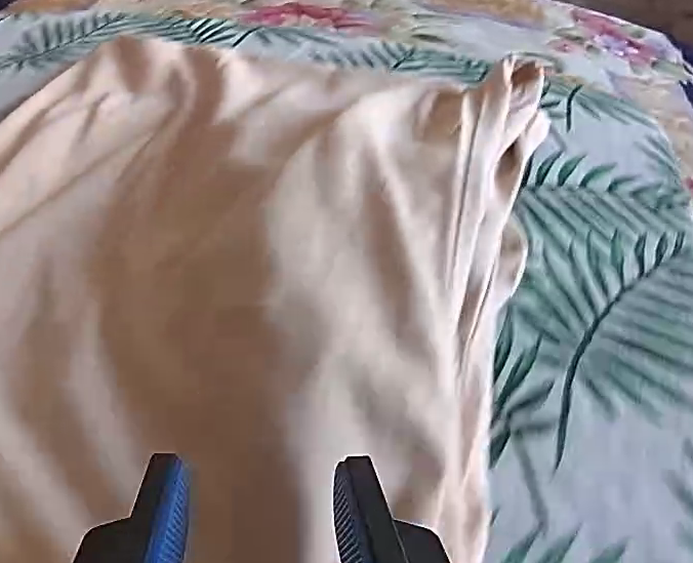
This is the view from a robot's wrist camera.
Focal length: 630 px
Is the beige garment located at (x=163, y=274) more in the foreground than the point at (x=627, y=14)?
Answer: Yes
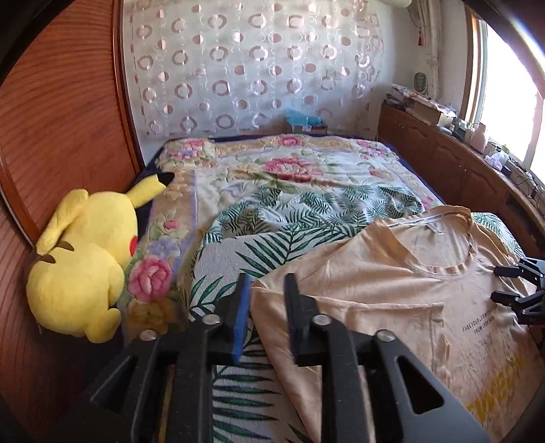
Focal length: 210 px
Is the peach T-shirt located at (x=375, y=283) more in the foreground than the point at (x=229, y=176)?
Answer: Yes
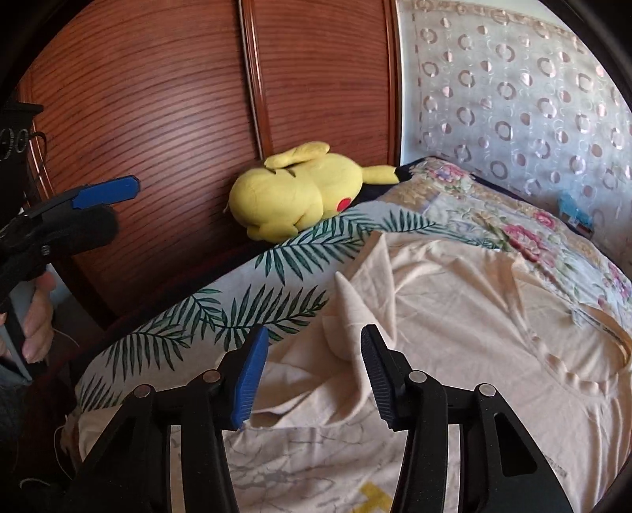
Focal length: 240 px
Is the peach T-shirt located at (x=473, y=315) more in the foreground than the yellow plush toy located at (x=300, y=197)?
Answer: Yes
